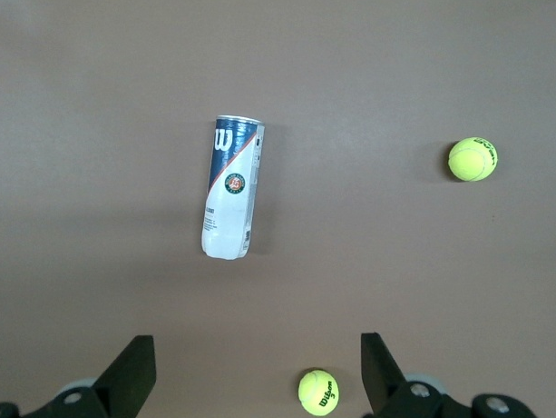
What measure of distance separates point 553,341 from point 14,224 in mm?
951

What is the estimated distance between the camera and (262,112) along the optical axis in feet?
1.845

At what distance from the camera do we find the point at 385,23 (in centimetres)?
53.9

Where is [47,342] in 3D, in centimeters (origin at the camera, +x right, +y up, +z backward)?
(-41.0, -23.7, -62.1)

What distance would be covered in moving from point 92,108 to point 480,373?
2.625 ft

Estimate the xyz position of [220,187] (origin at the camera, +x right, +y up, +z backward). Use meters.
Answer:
(-0.084, 0.031, -0.515)

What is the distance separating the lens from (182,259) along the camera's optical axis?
1.960ft

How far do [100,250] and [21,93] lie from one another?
0.280 metres

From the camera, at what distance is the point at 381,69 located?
21.58 inches

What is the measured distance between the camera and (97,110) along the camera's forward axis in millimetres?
565

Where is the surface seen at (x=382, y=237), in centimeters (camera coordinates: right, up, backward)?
(17.4, -4.8, -58.4)

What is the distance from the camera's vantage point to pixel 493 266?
1.924 ft

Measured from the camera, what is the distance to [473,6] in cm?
53.3

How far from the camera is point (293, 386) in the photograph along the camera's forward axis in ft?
2.045

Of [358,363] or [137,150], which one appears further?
[358,363]

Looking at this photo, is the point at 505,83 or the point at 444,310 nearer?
the point at 505,83

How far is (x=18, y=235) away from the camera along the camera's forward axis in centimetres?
59.6

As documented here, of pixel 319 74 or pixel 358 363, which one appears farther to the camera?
pixel 358 363

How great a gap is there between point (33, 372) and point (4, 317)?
0.111 meters

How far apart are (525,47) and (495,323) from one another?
453mm

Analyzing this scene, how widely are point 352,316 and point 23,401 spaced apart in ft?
2.019
